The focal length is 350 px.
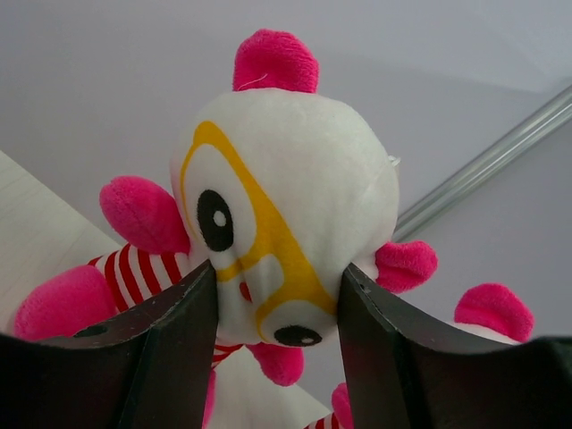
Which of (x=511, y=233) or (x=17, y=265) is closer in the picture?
(x=17, y=265)

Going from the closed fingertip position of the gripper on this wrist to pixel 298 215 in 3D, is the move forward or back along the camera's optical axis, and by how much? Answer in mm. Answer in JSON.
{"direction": "back", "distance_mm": 34}

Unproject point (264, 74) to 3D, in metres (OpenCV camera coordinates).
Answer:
(-0.008, -0.056, 0.137)

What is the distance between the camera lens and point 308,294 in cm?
12.2

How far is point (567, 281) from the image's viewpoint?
0.538 metres

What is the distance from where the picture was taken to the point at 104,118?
0.373m

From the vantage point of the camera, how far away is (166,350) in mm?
77

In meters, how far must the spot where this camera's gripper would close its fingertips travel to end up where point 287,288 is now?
0.029

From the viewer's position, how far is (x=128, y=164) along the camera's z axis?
0.407 meters

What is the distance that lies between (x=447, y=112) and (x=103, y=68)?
1.475ft

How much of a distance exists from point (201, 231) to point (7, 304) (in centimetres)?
10.7

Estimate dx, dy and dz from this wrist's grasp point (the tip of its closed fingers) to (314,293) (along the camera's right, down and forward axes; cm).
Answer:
(1.4, 0.6, -2.7)

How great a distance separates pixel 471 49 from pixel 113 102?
0.454 meters

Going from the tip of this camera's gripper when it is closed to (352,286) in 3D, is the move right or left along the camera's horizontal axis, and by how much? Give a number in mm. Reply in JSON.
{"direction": "right", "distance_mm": 25}

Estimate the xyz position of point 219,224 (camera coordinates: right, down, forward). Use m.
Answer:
(-0.023, 0.003, 0.122)

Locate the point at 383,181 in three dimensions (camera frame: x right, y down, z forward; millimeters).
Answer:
(35, -13, 127)

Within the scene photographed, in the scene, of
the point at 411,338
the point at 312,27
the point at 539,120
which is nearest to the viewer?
the point at 411,338

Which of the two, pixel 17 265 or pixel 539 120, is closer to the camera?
pixel 17 265

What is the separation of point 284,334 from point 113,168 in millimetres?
353

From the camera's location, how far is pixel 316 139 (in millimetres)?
116

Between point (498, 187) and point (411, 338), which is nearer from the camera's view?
point (411, 338)

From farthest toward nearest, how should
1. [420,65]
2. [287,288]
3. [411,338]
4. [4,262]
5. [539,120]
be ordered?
[539,120]
[420,65]
[4,262]
[287,288]
[411,338]

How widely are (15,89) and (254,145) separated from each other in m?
0.349

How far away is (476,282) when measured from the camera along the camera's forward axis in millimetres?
588

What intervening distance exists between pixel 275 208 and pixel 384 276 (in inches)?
2.32

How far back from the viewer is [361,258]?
0.430ft

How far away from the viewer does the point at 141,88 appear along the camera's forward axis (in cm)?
36.8
